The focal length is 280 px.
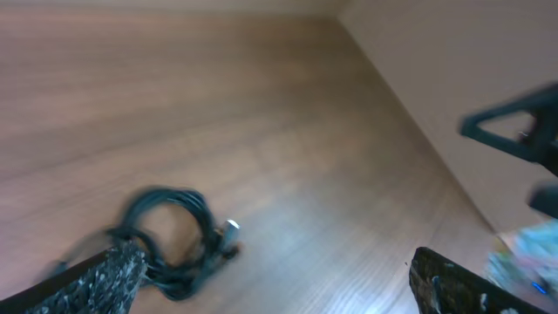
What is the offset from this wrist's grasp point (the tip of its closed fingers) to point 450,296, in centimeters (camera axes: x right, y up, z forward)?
(4.7, -0.3, -2.0)

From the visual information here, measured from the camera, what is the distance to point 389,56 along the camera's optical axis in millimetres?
833

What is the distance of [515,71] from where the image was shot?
25.20 inches

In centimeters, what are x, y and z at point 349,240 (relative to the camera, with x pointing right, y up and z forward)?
(11.8, -14.0, 48.0)

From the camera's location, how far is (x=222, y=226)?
37.4cm

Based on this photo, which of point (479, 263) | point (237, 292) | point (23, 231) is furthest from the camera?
point (479, 263)

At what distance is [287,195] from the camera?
0.454 m

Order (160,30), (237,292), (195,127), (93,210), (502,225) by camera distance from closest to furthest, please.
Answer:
(93,210), (237,292), (195,127), (160,30), (502,225)

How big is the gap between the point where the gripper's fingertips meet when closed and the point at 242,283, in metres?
0.289

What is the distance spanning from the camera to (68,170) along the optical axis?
1.019ft

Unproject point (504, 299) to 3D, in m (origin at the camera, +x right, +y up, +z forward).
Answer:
(0.049, -0.031, 0.061)

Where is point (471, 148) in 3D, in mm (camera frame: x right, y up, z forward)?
(514, 25, 752)

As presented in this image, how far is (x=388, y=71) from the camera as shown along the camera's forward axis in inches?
33.42

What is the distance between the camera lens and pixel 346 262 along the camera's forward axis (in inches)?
17.85

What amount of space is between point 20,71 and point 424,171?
2.610 feet

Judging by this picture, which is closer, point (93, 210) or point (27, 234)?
point (27, 234)

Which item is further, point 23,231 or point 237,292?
point 237,292

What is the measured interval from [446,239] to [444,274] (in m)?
0.668

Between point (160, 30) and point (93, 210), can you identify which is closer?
point (93, 210)

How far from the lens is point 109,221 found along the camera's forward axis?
30.8cm

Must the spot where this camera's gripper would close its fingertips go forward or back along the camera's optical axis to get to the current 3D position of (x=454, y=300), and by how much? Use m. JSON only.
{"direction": "back", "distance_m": 0.022}

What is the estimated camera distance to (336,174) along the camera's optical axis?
0.541m

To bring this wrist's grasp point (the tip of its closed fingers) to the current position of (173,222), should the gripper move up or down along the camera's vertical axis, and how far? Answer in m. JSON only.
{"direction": "down", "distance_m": 0.045}

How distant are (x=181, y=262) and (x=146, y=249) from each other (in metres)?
0.043

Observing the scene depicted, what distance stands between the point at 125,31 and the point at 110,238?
32.1 centimetres

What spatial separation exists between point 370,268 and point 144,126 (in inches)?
16.45

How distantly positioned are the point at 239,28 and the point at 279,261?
472mm
